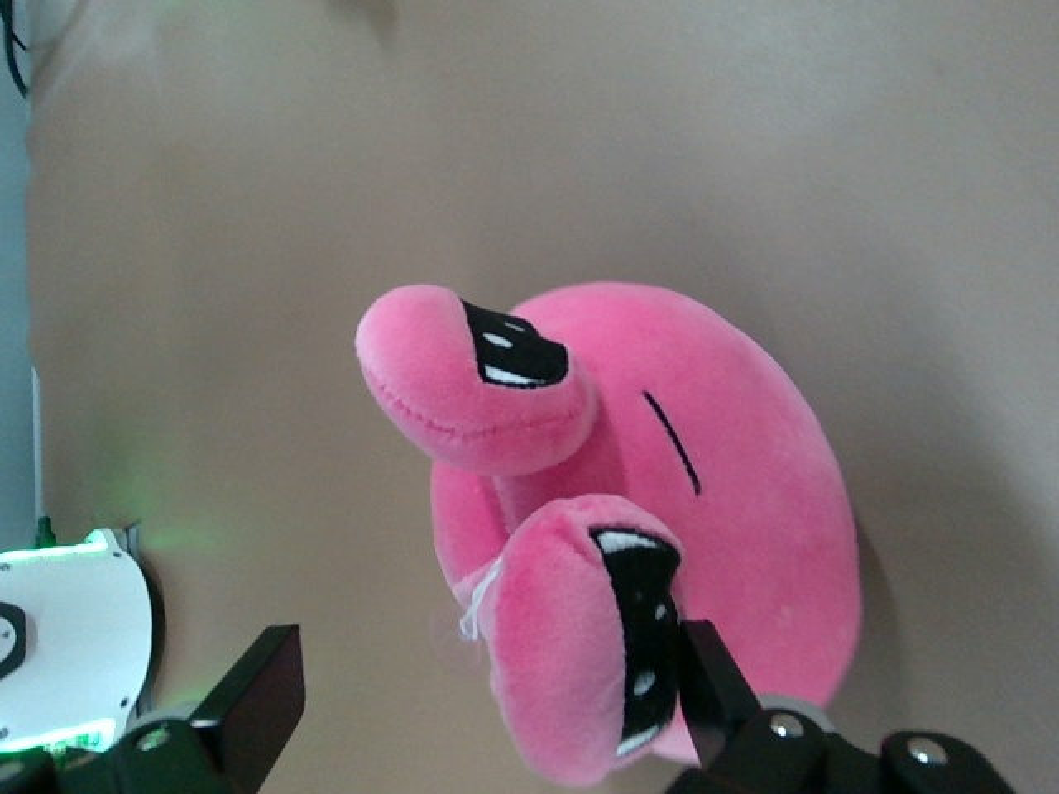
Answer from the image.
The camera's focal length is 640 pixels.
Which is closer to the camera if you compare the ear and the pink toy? The ear.
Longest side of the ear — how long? 0.062 m.
